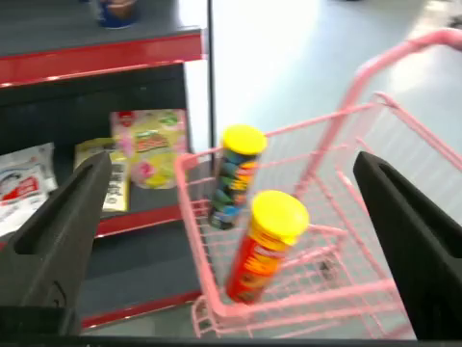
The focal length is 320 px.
Query: Suppose a sound pulse were emitted from the camera. Which would it hit later, the pink cart or the yellow lid?
Result: the pink cart
Query: Putting the yellow lid and the pink cart in a lunchbox without changing their sideways order in the image, on which side does the yellow lid end up: right or left?
Result: left
Query: Should a gripper that must stay clear of the pink cart avoid moving right from the yellow lid, as seen by the camera?
Result: yes
Query: With view-space z negative in front of the camera, would the yellow lid or the pink cart have a z of smaller magnitude? Answer the pink cart or the yellow lid.
Result: the yellow lid
